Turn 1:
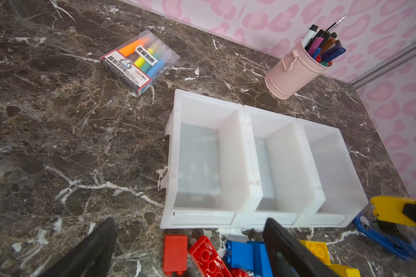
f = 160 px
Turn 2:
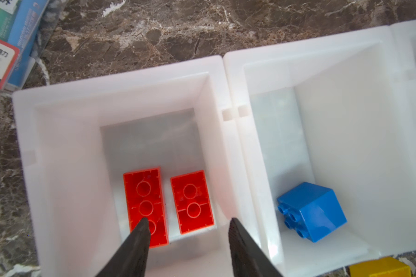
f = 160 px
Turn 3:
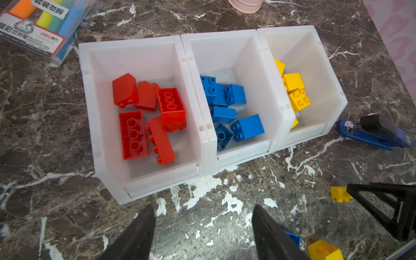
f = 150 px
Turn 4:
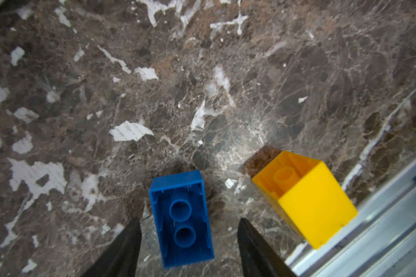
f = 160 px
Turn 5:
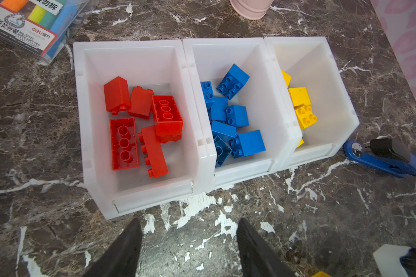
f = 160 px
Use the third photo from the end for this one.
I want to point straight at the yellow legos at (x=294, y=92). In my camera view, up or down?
up
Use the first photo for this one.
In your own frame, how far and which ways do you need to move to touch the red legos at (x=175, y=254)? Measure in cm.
left by 2, down by 14, forward by 6
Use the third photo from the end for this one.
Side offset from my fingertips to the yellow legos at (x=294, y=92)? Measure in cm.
right by 17
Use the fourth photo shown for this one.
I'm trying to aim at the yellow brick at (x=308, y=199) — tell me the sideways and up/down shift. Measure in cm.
right by 7, up by 2
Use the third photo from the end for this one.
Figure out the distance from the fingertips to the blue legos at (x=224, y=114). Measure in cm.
16
